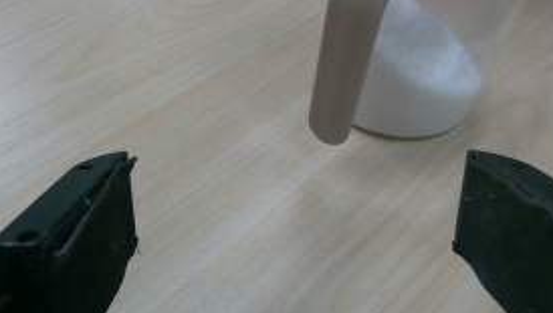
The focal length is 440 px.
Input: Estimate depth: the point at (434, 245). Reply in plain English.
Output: From the lens, the point at (434, 245) is about 17.2 centimetres away.
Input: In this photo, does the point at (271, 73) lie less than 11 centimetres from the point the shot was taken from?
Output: No.
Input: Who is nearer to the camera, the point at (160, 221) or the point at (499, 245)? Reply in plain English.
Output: In the comparison between the point at (160, 221) and the point at (499, 245), the closer to the camera is the point at (499, 245).
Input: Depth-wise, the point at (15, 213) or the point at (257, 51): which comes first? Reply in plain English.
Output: From the camera's viewpoint, the closer of the point at (15, 213) and the point at (257, 51) is the point at (15, 213).
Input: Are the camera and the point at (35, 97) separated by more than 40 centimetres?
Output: No.
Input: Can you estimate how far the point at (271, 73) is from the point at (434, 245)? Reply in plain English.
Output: Going straight from the point at (434, 245) to the point at (271, 73) covers 11.9 centimetres.
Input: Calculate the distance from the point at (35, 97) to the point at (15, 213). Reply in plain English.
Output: The real-world distance between the point at (35, 97) and the point at (15, 213) is approximately 6.9 centimetres.
